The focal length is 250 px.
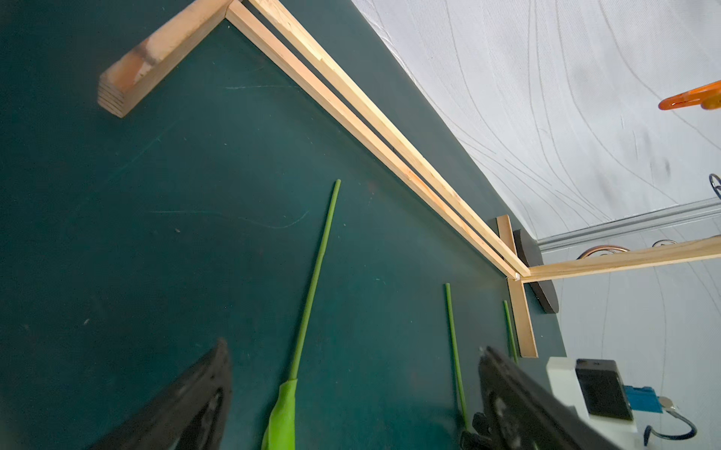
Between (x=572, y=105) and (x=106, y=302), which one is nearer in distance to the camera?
(x=106, y=302)

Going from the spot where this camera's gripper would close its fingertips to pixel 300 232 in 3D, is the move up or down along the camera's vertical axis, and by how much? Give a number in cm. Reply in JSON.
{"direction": "up", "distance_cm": 4.0}

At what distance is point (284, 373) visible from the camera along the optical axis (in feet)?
0.538

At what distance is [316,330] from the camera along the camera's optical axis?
188mm

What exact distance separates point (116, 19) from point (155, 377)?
0.654 ft

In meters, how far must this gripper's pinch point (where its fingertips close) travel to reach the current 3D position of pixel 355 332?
0.123

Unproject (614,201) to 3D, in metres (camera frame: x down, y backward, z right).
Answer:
(-0.037, -0.634, 0.650)

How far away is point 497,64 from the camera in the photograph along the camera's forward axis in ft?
1.501

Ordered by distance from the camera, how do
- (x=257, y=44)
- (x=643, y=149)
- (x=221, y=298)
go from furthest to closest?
(x=643, y=149) → (x=257, y=44) → (x=221, y=298)

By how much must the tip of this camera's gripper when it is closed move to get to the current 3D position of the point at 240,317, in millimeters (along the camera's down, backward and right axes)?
(7, -61, -72)

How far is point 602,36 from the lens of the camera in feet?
1.313

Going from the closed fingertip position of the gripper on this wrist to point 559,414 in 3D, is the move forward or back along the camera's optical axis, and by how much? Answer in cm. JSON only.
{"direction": "back", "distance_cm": 3.3}

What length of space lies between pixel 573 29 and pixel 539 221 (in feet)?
1.581

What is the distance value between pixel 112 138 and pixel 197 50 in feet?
0.307

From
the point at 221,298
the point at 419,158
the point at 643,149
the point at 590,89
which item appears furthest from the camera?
the point at 643,149

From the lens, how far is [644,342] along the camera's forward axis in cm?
57.5

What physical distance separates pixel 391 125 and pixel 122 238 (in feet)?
0.791

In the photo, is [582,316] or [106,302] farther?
[582,316]

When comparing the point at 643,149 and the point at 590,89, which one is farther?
the point at 643,149

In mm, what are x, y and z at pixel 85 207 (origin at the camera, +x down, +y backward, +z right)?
(-5, -124, -134)

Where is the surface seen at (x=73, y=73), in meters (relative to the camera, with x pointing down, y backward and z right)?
(-0.073, -0.135, -0.153)

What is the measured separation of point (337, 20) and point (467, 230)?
1.132 ft

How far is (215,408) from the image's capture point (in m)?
0.086

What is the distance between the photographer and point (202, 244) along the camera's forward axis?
0.506 feet

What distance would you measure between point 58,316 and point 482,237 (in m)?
0.478

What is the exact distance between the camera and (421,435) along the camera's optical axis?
0.743 ft

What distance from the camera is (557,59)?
0.435 metres
